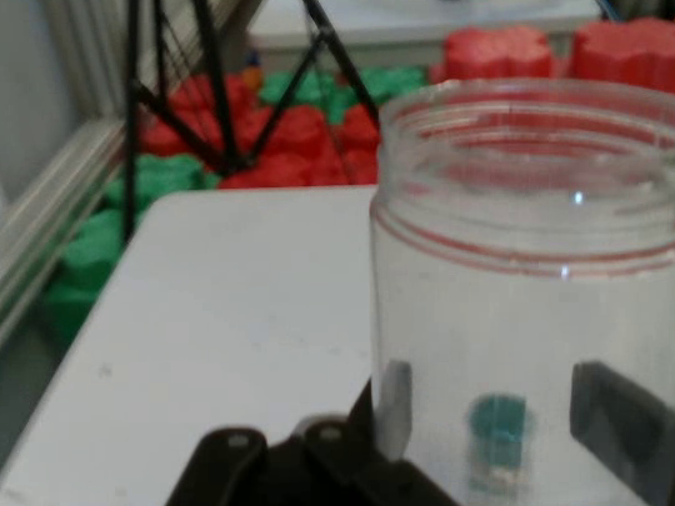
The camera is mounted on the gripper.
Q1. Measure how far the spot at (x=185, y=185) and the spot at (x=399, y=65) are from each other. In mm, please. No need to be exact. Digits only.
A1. 501

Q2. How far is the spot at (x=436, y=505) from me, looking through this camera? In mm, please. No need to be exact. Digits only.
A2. 108

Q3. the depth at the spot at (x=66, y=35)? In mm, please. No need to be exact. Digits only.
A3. 1048

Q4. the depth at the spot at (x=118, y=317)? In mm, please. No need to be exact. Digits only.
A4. 681

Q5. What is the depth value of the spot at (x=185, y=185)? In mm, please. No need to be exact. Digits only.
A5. 1009

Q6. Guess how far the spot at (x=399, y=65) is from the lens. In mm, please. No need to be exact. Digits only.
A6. 1324

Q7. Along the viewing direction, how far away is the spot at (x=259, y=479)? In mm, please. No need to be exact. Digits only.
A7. 133

